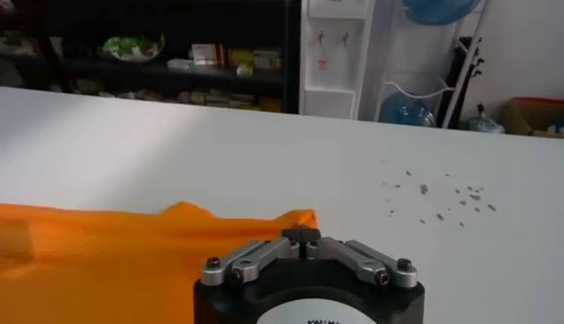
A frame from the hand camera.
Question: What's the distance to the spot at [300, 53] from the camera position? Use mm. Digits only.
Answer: 1418

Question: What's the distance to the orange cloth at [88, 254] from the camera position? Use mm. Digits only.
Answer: 267

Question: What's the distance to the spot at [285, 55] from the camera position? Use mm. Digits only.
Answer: 1373

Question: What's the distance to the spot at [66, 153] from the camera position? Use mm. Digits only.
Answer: 402

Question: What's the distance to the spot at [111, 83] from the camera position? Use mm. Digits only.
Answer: 1981

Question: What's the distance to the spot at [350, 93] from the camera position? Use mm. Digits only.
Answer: 1403

